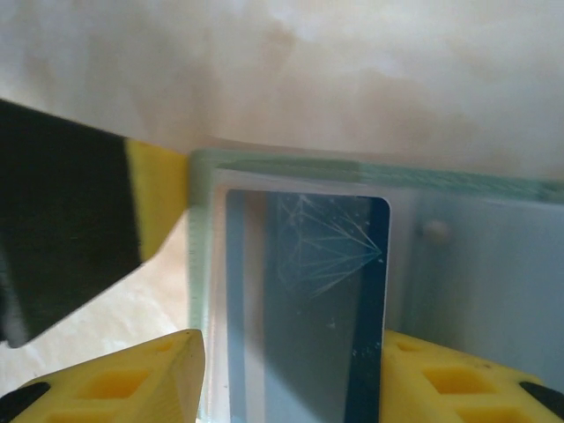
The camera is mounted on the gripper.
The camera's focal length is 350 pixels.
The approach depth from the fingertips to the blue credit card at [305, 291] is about 14 millimeters.
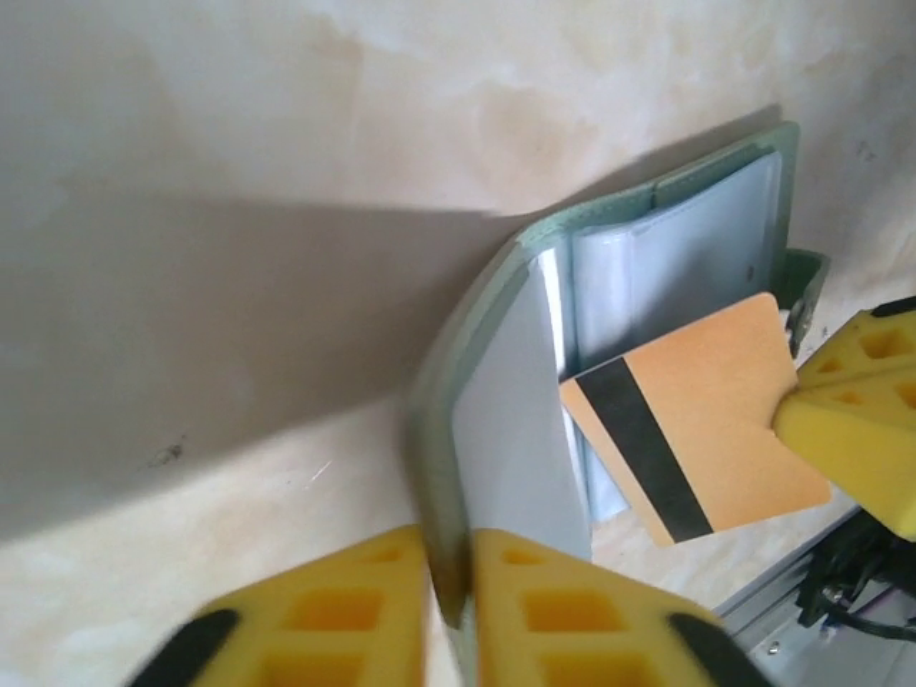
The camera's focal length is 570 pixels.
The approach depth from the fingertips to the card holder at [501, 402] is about 33 millimeters.
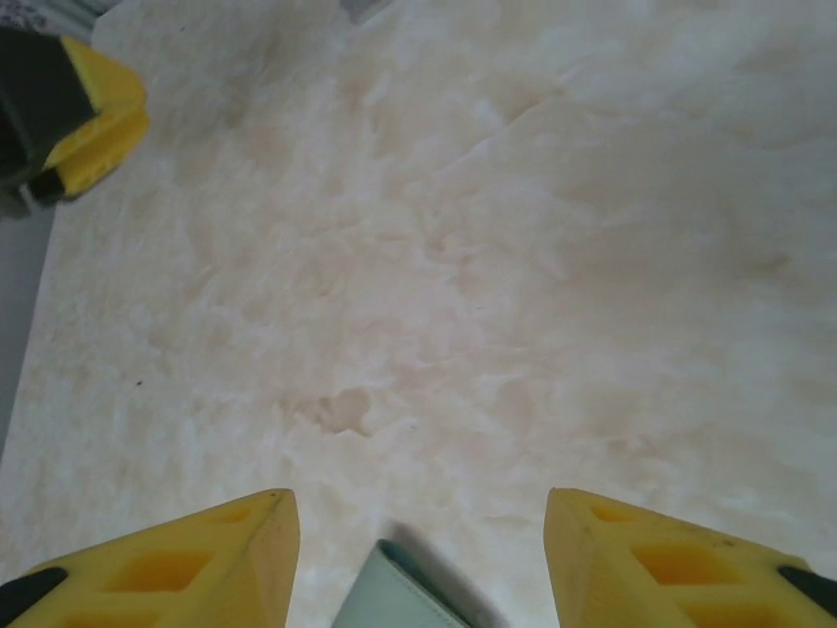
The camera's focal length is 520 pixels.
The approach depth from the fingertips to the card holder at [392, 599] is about 93 millimeters.
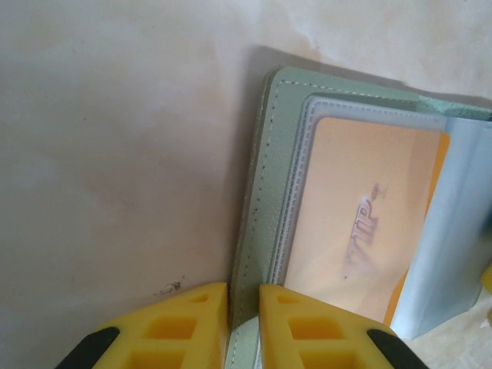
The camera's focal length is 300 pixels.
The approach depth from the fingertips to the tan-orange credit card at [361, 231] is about 18 millimeters.
